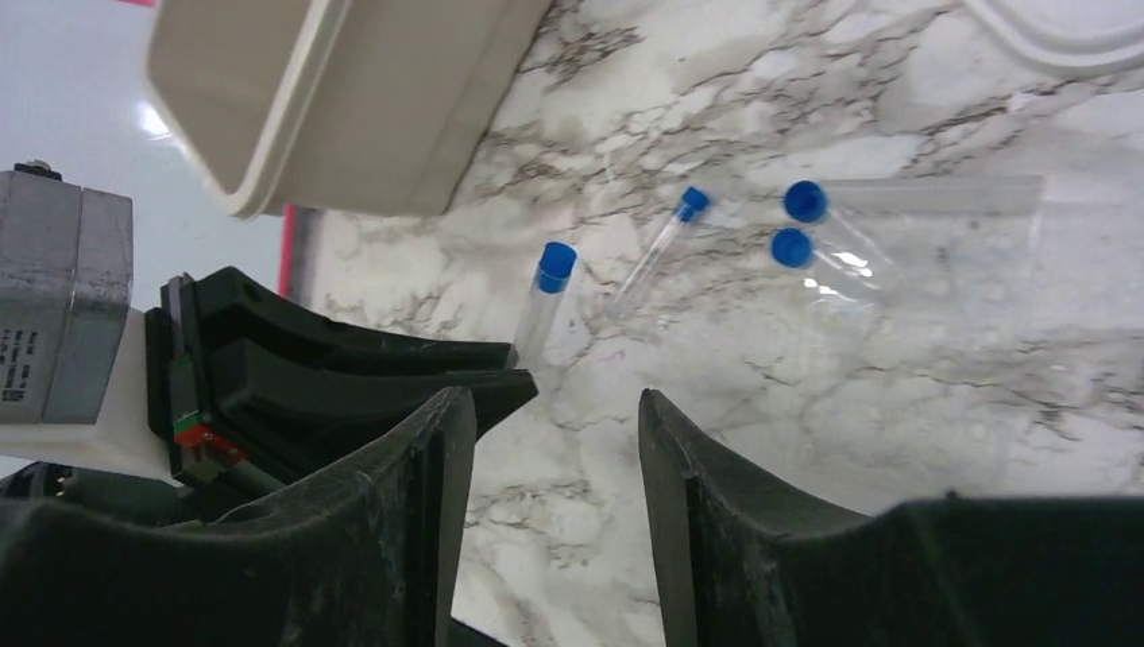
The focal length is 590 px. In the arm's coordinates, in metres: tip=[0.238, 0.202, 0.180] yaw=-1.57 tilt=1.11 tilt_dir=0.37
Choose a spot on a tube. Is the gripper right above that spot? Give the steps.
Tube: pixel (557, 259)
Going straight down, the gripper lands at: (771, 396)
Error right in the picture ≈ -0.039 m
Error up in the picture ≈ 0.052 m
Picture right, in the arm's axes = (cos(yaw), sin(yaw)) = (cos(-1.57), sin(-1.57)) = (0.001, -1.000)
Picture up, in the arm's axes = (-sin(yaw), cos(yaw)) = (1.000, 0.001)
Move = error right × picture right + error up × picture up = -0.039 × (0.001, -1.000) + 0.052 × (1.000, 0.001) = (0.052, 0.039) m
Goal = tip + move = (0.238, 0.202) + (0.052, 0.039) = (0.290, 0.241) m
Distance to move = √(0.052² + 0.039²) = 0.065 m
Lined up (within 0.02 m)? 0.065 ≥ 0.02, so no
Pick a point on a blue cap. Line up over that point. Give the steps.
Blue cap: pixel (804, 201)
Going straight down, the gripper lands at: (771, 396)
Error right in the picture ≈ 0.044 m
Error up in the picture ≈ 0.064 m
Picture right, in the arm's axes = (cos(yaw), sin(yaw)) = (cos(-1.57), sin(-1.57)) = (0.001, -1.000)
Picture up, in the arm's axes = (-sin(yaw), cos(yaw)) = (1.000, 0.001)
Move = error right × picture right + error up × picture up = 0.044 × (0.001, -1.000) + 0.064 × (1.000, 0.001) = (0.064, -0.044) m
Goal = tip + move = (0.238, 0.202) + (0.064, -0.044) = (0.302, 0.158) m
Distance to move = √(0.064² + (-0.044)²) = 0.078 m
Already lined up (within 0.02 m)? 0.078 ≥ 0.02, so no
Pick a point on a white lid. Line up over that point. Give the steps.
White lid: pixel (1078, 37)
Going straight down, the gripper lands at: (771, 396)
Error right in the picture ≈ 0.123 m
Error up in the picture ≈ 0.128 m
Picture right, in the arm's axes = (cos(yaw), sin(yaw)) = (cos(-1.57), sin(-1.57)) = (0.001, -1.000)
Picture up, in the arm's axes = (-sin(yaw), cos(yaw)) = (1.000, 0.001)
Move = error right × picture right + error up × picture up = 0.123 × (0.001, -1.000) + 0.128 × (1.000, 0.001) = (0.128, -0.123) m
Goal = tip + move = (0.238, 0.202) + (0.128, -0.123) = (0.366, 0.079) m
Distance to move = √(0.128² + (-0.123)²) = 0.178 m
Already lined up (within 0.02 m)? 0.178 ≥ 0.02, so no
